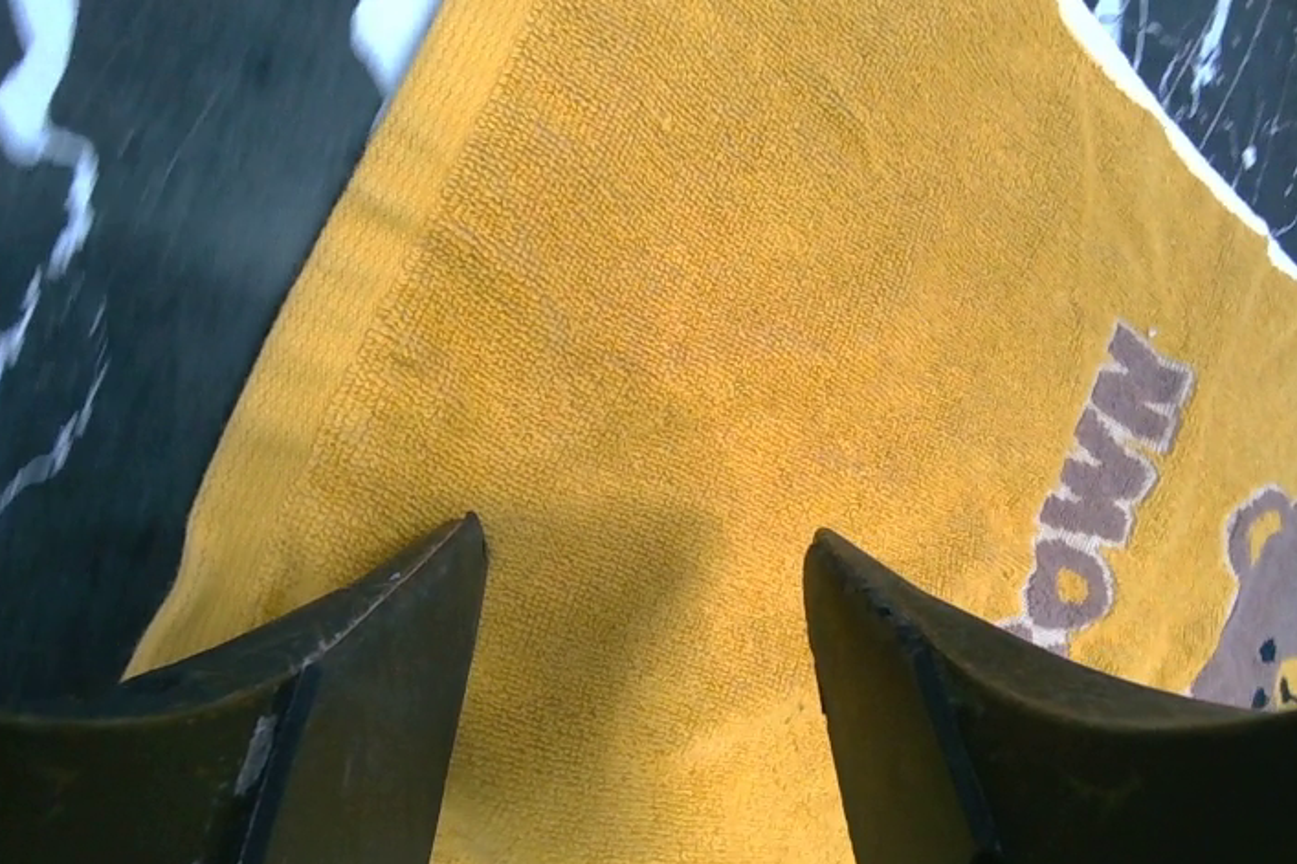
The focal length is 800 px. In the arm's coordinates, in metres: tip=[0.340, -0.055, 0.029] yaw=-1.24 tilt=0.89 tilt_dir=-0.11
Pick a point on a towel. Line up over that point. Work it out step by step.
Towel: at (778, 266)
Spot straight below the gripper: (607, 534)
Error right in the image ≈ 0.040 m
Error up in the image ≈ 0.056 m
Image right, in the arm's axes = (cos(yaw), sin(yaw)) = (cos(-1.24), sin(-1.24)) = (0.325, -0.946)
Image up, in the arm's axes = (-sin(yaw), cos(yaw)) = (0.946, 0.325)
Move = error right × image right + error up × image up = 0.040 × (0.325, -0.946) + 0.056 × (0.946, 0.325) = (0.066, -0.020) m
Goal = tip + move = (0.340, -0.055) + (0.066, -0.020) = (0.406, -0.075) m
Length of the move = √(0.066² + (-0.020)²) = 0.069 m
Lined up before moving (within 0.02 m)? 0.069 ≥ 0.02, so no
